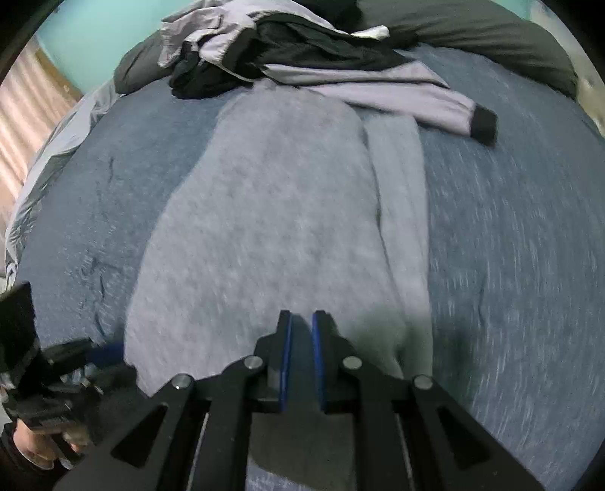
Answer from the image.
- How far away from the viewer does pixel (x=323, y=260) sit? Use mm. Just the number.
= 125
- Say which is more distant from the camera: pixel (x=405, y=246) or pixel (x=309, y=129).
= pixel (x=309, y=129)
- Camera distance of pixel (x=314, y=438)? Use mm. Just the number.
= 93
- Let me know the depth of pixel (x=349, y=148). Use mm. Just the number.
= 156
